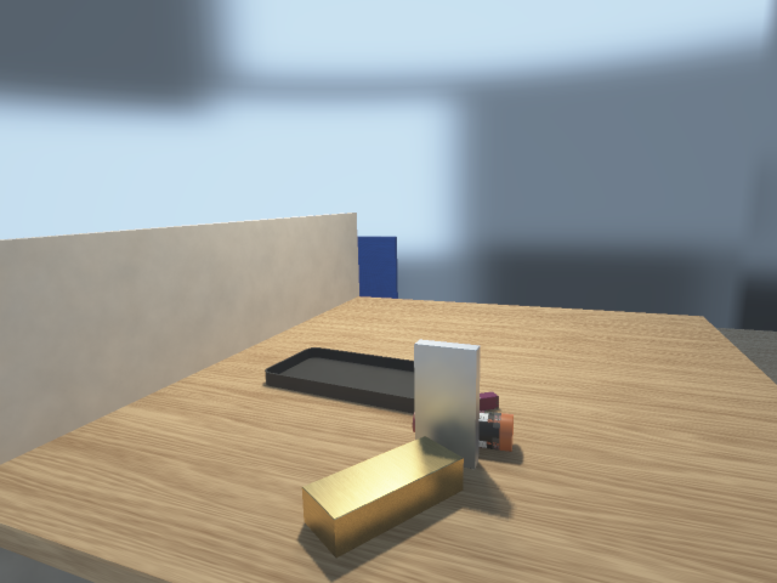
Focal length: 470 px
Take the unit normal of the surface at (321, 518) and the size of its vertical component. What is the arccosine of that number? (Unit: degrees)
89

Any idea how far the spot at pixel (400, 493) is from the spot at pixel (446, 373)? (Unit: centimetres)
14.8

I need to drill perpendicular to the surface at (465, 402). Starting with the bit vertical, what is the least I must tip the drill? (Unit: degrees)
90

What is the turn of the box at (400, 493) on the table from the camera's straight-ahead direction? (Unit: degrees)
53

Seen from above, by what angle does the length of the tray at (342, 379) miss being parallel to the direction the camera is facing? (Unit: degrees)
64

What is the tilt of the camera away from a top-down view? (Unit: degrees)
79

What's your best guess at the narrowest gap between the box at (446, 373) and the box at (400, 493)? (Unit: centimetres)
1.4

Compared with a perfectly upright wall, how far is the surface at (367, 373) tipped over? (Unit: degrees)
90

